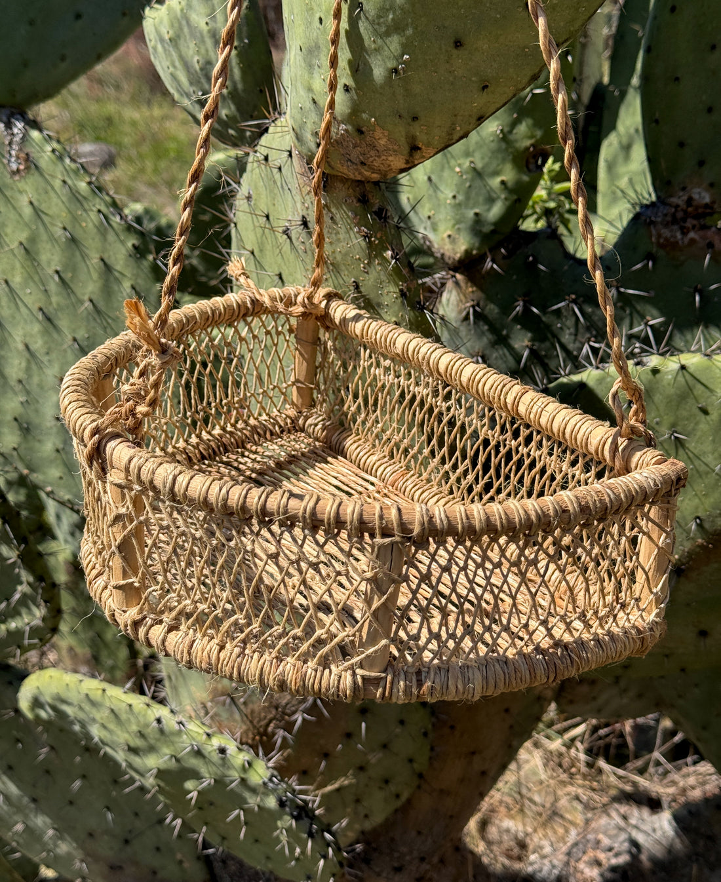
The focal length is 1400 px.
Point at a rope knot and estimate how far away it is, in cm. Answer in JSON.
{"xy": [148, 333], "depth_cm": 87.4}
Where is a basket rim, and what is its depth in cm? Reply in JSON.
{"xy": [356, 514], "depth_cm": 77.4}
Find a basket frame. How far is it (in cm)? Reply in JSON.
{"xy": [374, 517], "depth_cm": 77.4}
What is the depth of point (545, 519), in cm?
78.1
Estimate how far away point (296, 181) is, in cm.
112.5
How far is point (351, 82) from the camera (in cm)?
94.3
